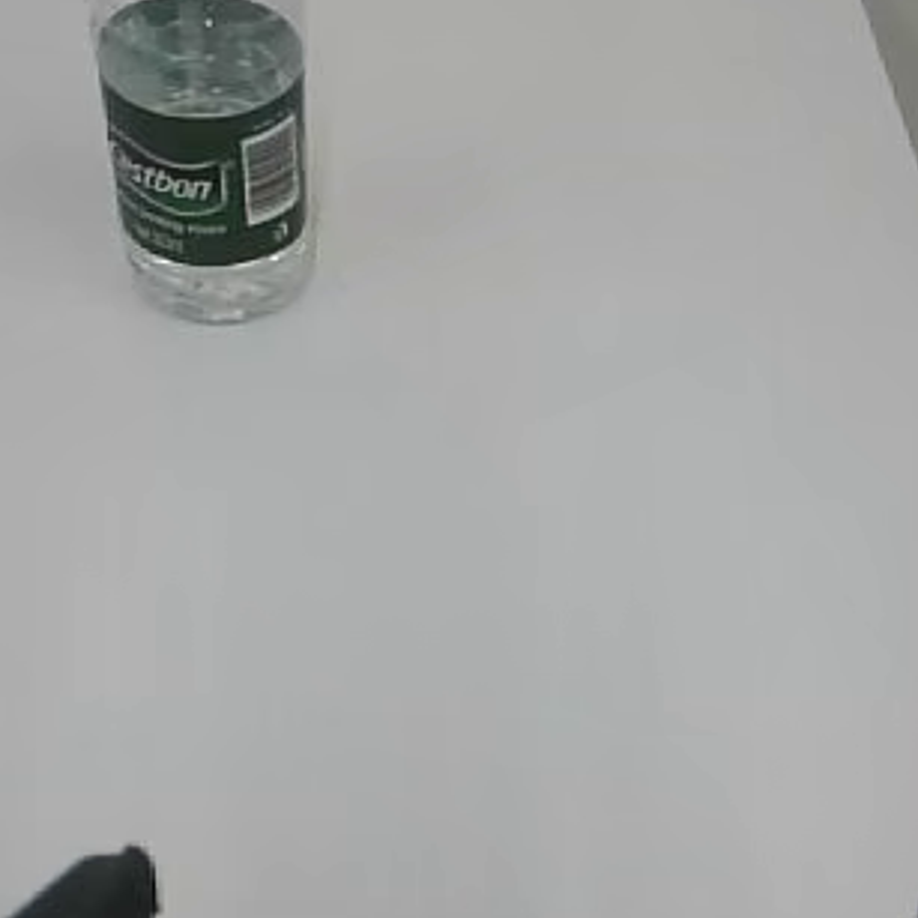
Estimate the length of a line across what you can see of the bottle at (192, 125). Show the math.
Physical span ≈ 5.4 cm
Opposite edges: (106, 130), (306, 119)
Span in the image = sqrt((306 - 106)^2 + (130 - 119)^2) = 200 px
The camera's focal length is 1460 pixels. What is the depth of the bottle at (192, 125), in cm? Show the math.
Distance = focal length * physical span / span in the image = 1460 * 5.4 / 200 = 39.4 cm
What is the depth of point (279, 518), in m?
0.41
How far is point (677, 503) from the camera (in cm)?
42.7
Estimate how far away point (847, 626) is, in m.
0.41
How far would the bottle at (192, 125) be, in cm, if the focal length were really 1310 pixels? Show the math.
Distance = focal length * physical span / span in the image = 1310 * 5.4 / 200 = 35.4 cm
